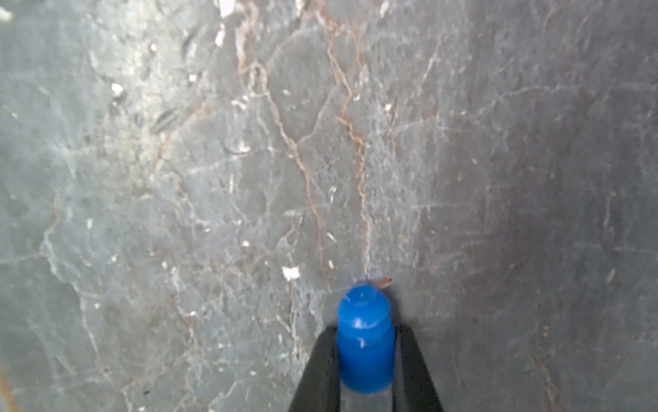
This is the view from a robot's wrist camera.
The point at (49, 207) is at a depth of 0.09 m.
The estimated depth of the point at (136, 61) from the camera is 0.08 m.
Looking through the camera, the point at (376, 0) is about 0.07 m away.
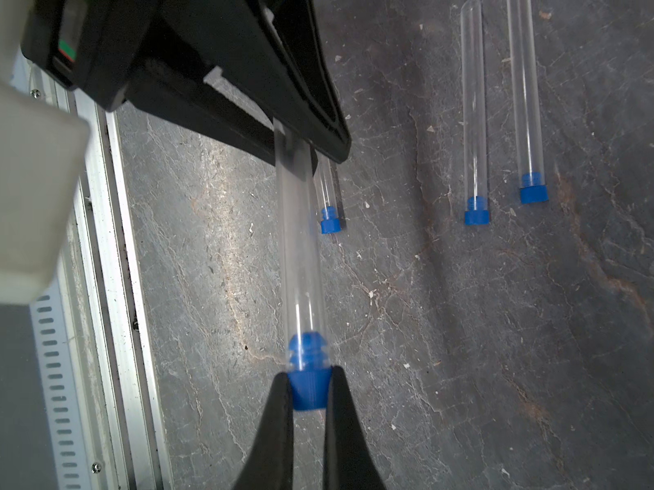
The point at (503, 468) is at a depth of 0.25 m.
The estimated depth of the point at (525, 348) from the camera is 0.24 m.
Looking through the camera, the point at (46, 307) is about 0.26 m away.
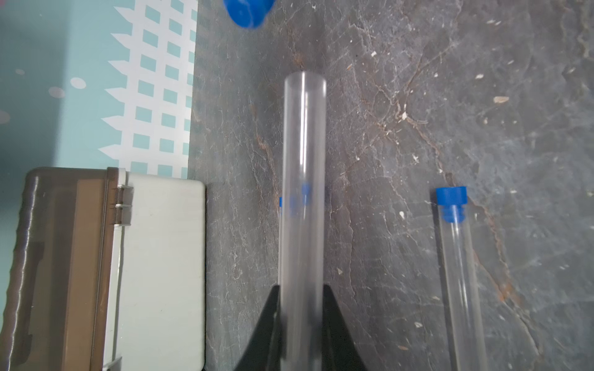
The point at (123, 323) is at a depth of 0.28 m.
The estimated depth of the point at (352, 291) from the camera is 0.18 m.
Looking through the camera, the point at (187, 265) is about 0.35 m away.
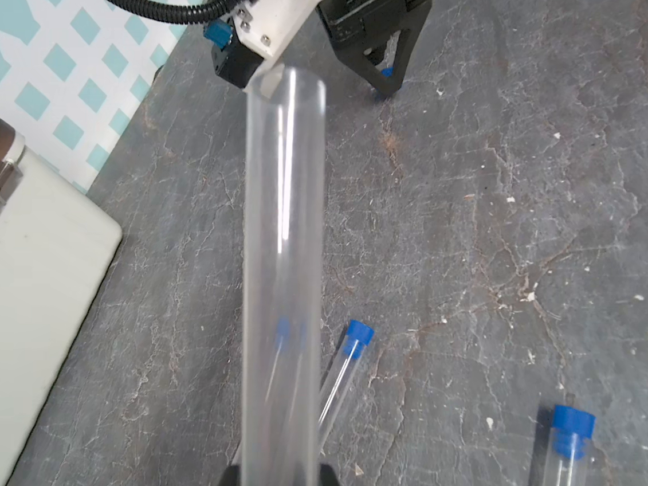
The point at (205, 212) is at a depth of 0.37 m.
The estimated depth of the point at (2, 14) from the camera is 0.41 m.
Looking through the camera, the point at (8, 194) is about 0.28 m away.
